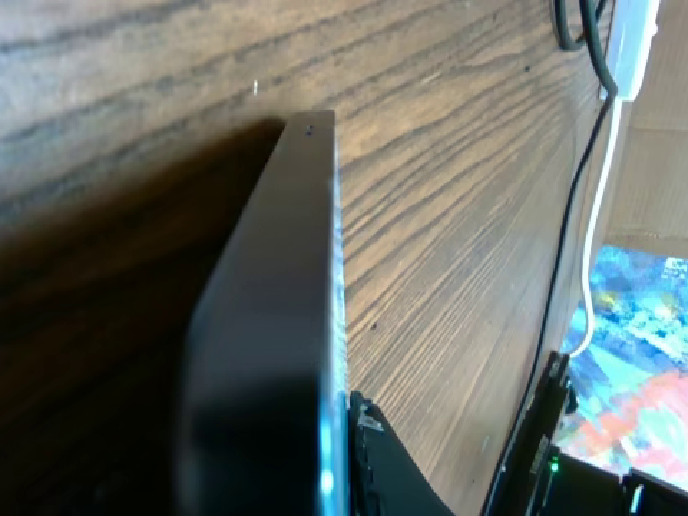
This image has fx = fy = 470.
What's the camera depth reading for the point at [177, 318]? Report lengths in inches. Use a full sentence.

In camera coordinates, the point at [177, 318] has a depth of 2.9 inches.

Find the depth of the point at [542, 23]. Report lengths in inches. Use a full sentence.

The estimated depth of the point at [542, 23] from the camera is 8.1 inches.

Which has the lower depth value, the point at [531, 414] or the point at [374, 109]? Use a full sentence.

Measured from the camera, the closer of the point at [531, 414] and the point at [374, 109] is the point at [374, 109].

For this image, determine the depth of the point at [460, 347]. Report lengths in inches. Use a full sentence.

The depth at the point at [460, 347] is 8.4 inches.

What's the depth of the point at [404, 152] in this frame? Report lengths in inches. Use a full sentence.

Seen from the camera, the point at [404, 152] lies at a depth of 4.9 inches.

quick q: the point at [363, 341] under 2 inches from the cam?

Nope

